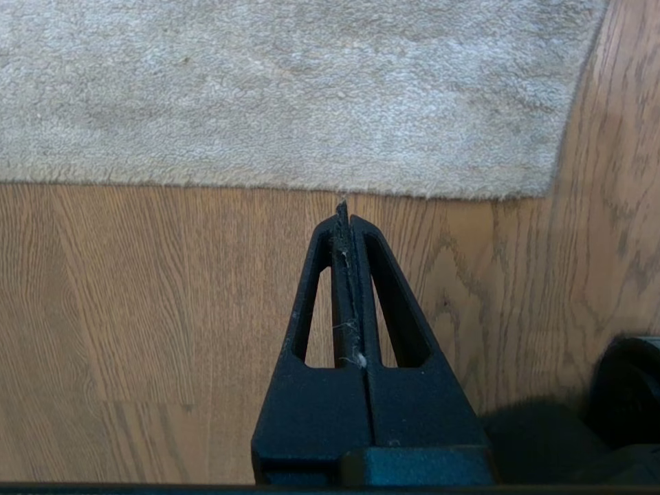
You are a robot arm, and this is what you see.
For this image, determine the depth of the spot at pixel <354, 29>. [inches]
Somewhere near 14.5 in.
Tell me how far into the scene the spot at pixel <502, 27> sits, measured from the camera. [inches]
Maybe 14.4 in.
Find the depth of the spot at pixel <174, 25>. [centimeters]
I'd say 36.4 cm.
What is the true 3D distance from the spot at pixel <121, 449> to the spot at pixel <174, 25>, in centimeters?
Roughly 52.5 cm.
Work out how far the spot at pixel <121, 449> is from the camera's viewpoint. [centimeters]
Around 57.2 cm.
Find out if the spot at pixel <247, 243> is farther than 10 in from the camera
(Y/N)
Y
